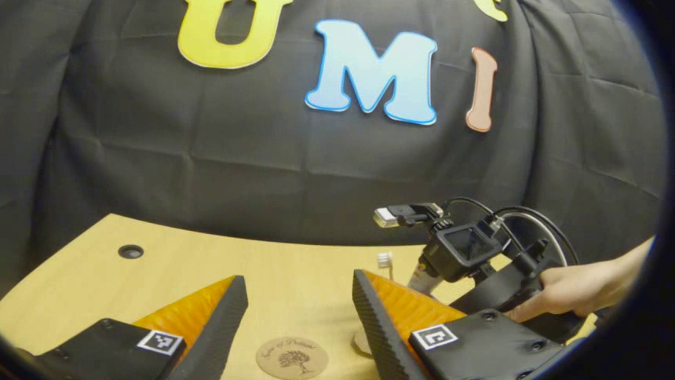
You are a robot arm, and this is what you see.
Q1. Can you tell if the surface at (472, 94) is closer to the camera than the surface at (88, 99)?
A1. No

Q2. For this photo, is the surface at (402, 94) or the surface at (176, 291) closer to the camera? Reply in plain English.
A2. The surface at (176, 291) is closer.

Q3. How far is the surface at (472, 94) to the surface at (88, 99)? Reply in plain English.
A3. Close to 55.8 inches.

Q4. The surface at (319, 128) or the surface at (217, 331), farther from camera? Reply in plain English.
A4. The surface at (319, 128) is farther.

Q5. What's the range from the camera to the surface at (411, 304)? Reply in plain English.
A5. I'd say 4.4 inches.

